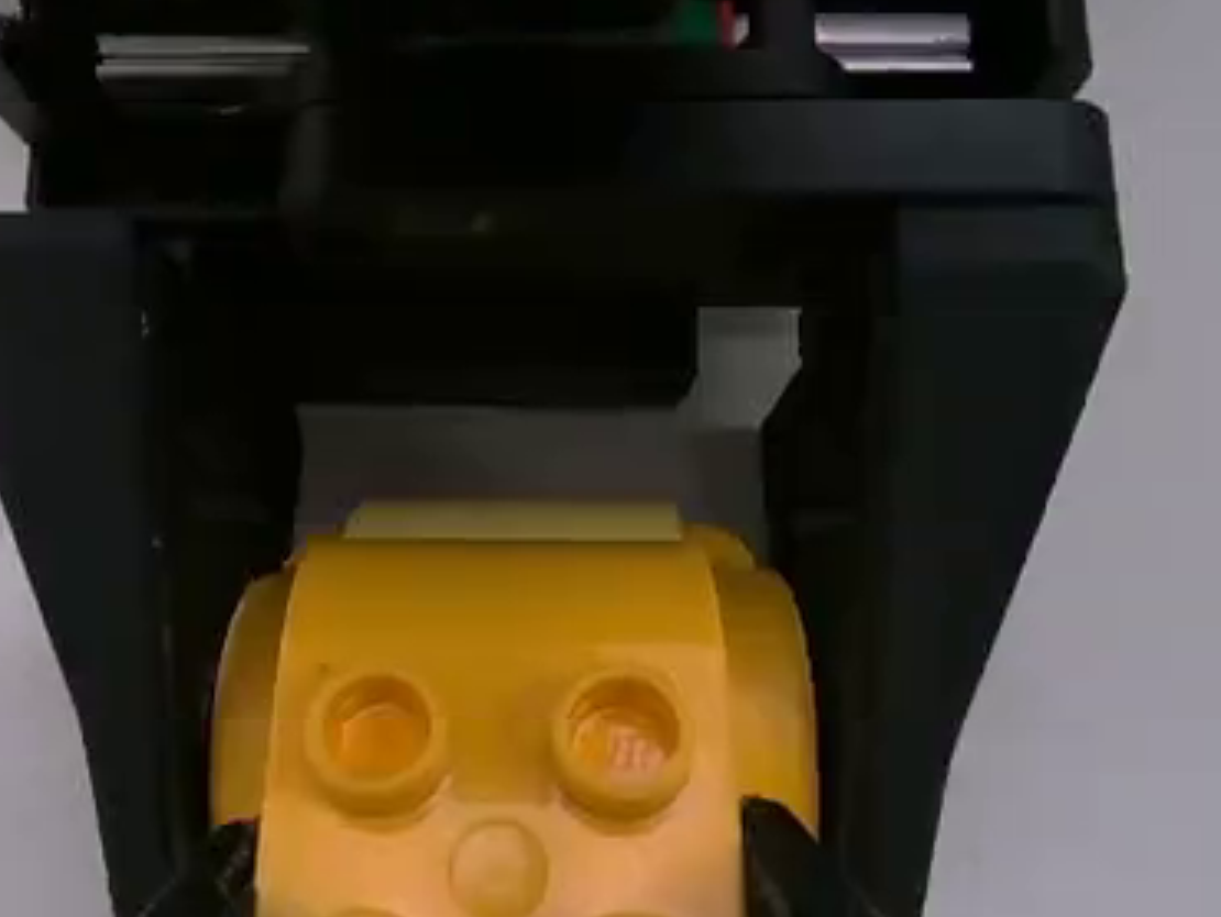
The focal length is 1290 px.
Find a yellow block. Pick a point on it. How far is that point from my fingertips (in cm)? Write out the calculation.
Where the fingertips would meet: at (500, 882), depth ≈ 9.5 cm
Yellow block: at (499, 733), depth ≈ 9.0 cm
Ahead = object depth - fingertip depth = 9.0 - 9.5 = -0.5 cm
Right of the fingertips ≈ 0.0 cm
Down from the fingertips ≈ -1.2 cm
Straight-line distance = √(ahead² + right² + down²) = √((-0.5)² + 0.0² + (-1.2)²) = 1.3 cm
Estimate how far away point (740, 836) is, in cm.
8.7
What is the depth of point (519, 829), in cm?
8.7
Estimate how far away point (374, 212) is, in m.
0.10
